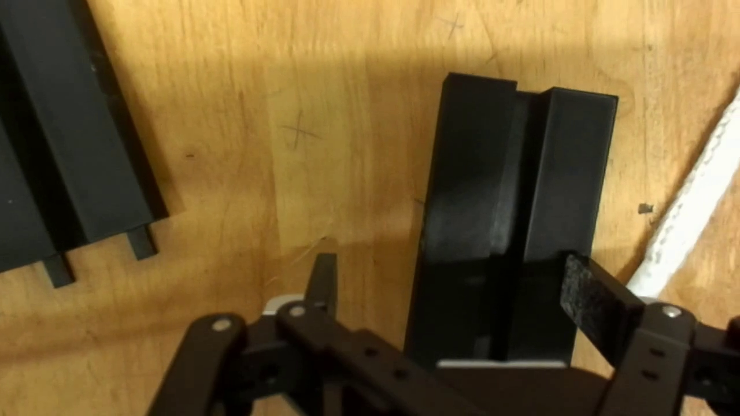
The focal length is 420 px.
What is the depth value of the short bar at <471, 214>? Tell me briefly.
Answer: 158 mm.
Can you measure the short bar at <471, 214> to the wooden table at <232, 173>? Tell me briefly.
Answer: Just about 96 mm.
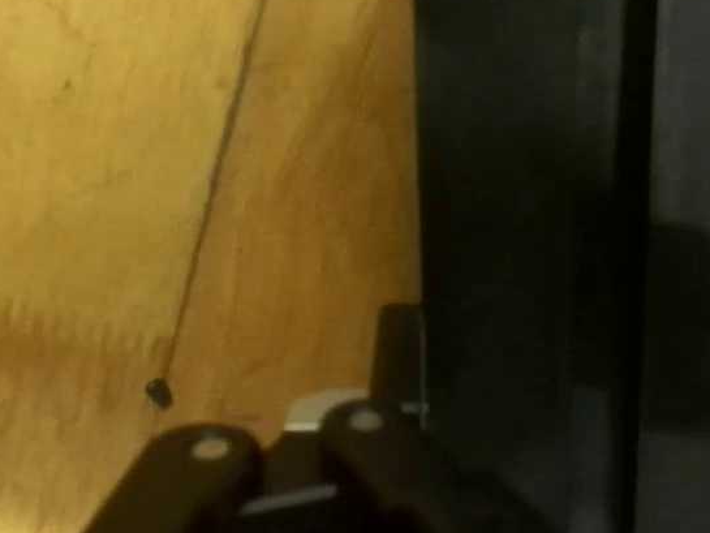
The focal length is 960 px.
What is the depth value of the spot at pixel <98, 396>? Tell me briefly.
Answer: 194 mm.
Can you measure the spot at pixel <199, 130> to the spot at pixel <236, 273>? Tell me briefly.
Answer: Just about 28 mm.
